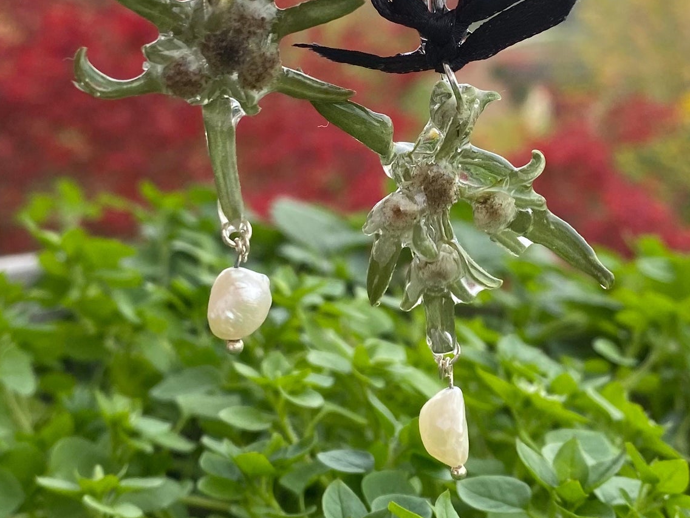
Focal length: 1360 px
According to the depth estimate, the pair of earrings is 6.7 inches from the camera.
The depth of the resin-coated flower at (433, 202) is 6.7 inches.
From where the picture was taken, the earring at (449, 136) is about 6.7 inches away.
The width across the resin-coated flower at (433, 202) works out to 1.1 inches.
